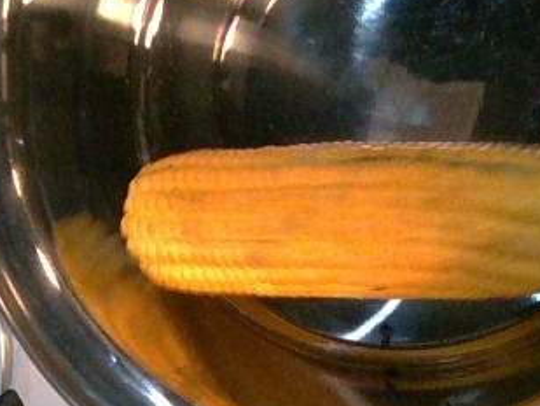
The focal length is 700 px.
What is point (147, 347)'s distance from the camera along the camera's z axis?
0.733ft

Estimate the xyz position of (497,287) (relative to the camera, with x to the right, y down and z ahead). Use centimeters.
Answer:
(6.1, 2.4, 19.8)

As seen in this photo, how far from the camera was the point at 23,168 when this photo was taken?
0.768 feet

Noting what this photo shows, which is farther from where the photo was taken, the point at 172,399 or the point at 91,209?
the point at 91,209

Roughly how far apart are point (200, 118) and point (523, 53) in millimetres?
122

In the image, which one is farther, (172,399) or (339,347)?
(339,347)

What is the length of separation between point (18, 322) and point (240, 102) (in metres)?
0.129

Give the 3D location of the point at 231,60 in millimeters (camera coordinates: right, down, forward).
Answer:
(-16, -58, 290)

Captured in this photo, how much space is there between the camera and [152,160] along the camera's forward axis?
291 mm

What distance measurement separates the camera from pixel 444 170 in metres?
0.203

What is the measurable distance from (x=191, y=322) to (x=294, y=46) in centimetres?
11.4

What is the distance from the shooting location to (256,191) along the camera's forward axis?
0.734ft

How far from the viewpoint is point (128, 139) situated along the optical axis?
28.4 cm

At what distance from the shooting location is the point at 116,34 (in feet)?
0.885

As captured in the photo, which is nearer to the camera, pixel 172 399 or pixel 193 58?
pixel 172 399

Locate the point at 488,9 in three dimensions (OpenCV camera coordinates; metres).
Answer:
(0.072, -0.064, 0.251)

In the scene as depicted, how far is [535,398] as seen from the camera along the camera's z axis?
0.166m

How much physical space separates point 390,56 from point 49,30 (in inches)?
4.84

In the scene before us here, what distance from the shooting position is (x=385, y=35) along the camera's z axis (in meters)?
0.266

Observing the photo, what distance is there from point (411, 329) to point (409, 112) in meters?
0.080

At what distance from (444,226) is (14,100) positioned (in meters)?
0.146
